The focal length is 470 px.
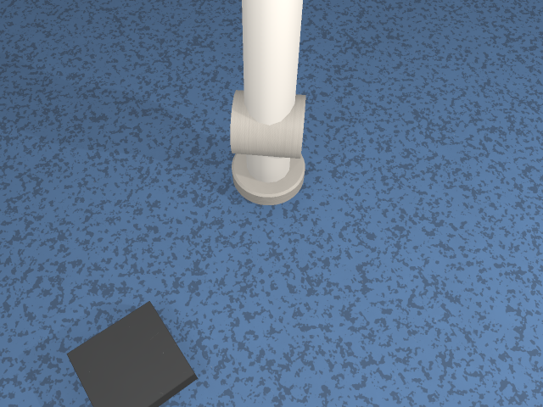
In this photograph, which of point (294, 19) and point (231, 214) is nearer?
point (294, 19)

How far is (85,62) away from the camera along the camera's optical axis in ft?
3.294

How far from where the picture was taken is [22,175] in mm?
857

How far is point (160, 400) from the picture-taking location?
646mm

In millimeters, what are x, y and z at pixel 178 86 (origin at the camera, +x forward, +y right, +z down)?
(972, -191, -241)

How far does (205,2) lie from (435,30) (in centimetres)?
53.2

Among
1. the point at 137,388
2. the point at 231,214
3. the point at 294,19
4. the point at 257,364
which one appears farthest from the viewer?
the point at 231,214

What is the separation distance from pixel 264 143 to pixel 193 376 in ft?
1.136

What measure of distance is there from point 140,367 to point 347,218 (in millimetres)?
407

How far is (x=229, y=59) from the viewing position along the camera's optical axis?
1013mm

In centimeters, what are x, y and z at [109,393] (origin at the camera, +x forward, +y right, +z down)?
(63.8, -21.8, 25.5)

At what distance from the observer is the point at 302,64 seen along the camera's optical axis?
1.007 m

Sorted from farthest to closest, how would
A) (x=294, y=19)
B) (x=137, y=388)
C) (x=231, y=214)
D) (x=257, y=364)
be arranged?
(x=231, y=214)
(x=257, y=364)
(x=137, y=388)
(x=294, y=19)

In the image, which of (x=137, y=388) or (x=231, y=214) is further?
(x=231, y=214)

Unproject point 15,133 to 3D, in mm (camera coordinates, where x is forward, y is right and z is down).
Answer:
(906, -489, -134)

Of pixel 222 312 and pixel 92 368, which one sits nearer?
pixel 92 368

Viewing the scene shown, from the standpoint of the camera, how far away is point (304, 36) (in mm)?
1053

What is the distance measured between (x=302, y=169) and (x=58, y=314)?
0.457m

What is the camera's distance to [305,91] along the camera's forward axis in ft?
3.180

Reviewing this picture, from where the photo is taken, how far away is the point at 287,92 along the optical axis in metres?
0.658

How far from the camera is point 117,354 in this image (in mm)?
663

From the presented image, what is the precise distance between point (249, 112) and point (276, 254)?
0.240 metres

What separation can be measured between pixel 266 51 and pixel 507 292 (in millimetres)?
531
